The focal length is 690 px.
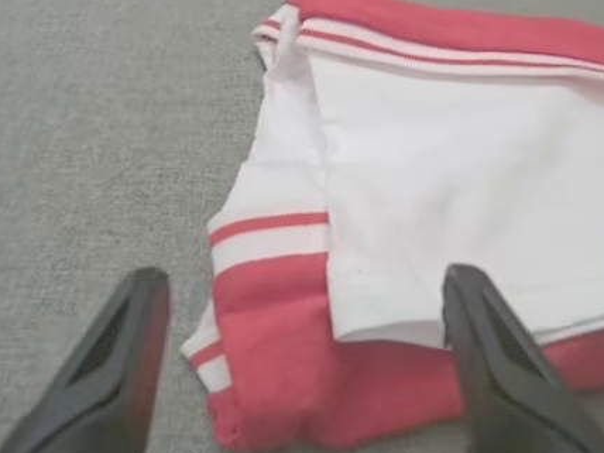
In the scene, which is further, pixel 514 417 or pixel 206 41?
pixel 206 41

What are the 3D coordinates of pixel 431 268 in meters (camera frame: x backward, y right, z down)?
(-0.166, 0.031, 0.010)

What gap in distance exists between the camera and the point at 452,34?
260 mm

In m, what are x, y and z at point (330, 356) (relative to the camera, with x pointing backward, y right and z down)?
(-0.143, 0.006, 0.027)

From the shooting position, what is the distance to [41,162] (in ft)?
0.671

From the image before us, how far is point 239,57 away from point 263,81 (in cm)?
2.2

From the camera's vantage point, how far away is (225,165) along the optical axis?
209 mm

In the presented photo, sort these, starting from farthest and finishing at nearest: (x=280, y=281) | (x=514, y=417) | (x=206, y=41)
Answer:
(x=206, y=41), (x=280, y=281), (x=514, y=417)

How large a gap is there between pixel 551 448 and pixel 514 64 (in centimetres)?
18.9

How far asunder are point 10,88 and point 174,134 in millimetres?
64

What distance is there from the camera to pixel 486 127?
0.215m

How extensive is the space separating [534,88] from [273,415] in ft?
0.515

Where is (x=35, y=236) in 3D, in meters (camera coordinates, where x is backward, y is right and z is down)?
(-0.181, -0.070, 0.003)

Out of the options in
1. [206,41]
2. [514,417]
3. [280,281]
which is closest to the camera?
[514,417]

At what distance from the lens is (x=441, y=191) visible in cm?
18.9

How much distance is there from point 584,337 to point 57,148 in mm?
156

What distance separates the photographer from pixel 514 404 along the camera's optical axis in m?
0.084

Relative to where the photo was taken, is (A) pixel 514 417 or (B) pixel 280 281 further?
(B) pixel 280 281

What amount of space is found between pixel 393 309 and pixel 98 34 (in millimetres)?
185

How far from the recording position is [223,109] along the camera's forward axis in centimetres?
23.3

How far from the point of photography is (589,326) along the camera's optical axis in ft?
0.509

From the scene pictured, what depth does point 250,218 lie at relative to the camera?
6.67 inches
